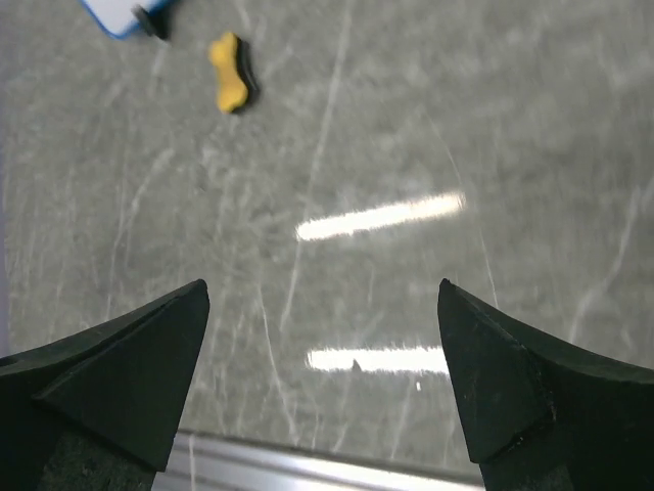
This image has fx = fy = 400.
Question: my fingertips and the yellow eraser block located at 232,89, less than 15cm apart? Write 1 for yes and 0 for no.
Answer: 0

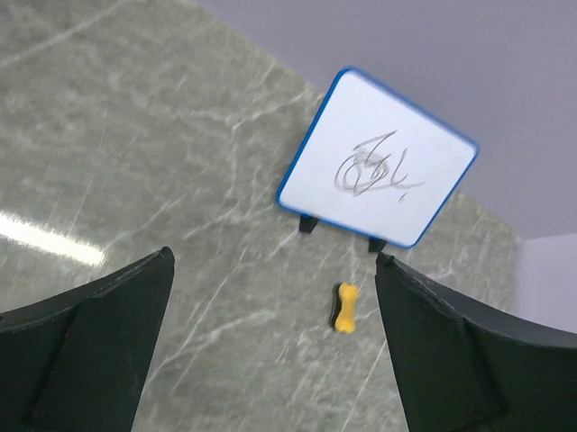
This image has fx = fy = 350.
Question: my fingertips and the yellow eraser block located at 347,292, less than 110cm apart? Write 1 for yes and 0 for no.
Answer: 1

